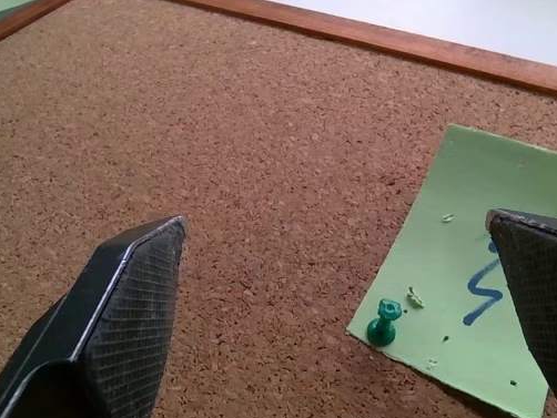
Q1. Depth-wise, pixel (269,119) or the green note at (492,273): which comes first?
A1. The green note at (492,273).

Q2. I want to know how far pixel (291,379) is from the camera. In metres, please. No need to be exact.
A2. 0.11 m.

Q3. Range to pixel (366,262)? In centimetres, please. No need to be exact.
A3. 13 cm.

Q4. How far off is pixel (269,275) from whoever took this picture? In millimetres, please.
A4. 135 mm.

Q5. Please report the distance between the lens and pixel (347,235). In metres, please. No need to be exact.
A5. 0.14 m.

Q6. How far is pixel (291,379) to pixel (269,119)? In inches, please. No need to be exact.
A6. 4 in.

